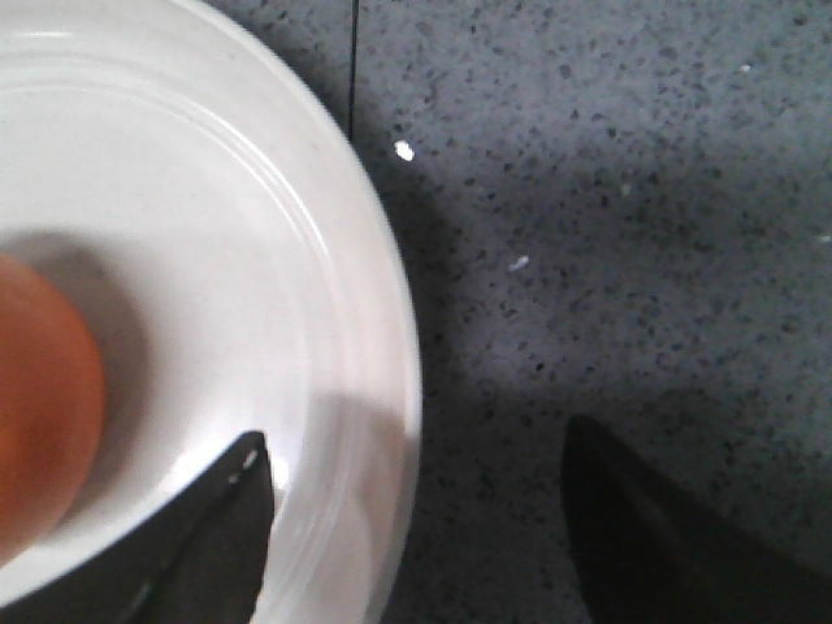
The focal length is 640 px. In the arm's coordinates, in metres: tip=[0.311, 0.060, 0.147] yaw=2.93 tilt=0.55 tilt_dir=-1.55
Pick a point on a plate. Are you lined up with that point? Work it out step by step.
Plate: pixel (183, 187)
Going straight down, the gripper lands at: (448, 458)
Offset right in the image ≈ -0.064 m
Offset up in the image ≈ 0.067 m
Image right, in the arm's axes = (cos(yaw), sin(yaw)) = (cos(2.93), sin(2.93)) = (-0.978, 0.210)
Image up, in the arm's axes = (-sin(yaw), cos(yaw)) = (-0.210, -0.978)
Move = offset right * image right + offset up * image up = -0.064 * (-0.978, 0.210) + 0.067 * (-0.210, -0.978) = (0.049, -0.079) m
Goal = tip + move = (0.311, 0.060) + (0.049, -0.079) = (0.360, -0.019) m
Length of the move = sqrt(0.049^2 + (-0.079)^2) = 0.093 m
Lined up (within 0.02 m)? 0.093 >= 0.02, so no
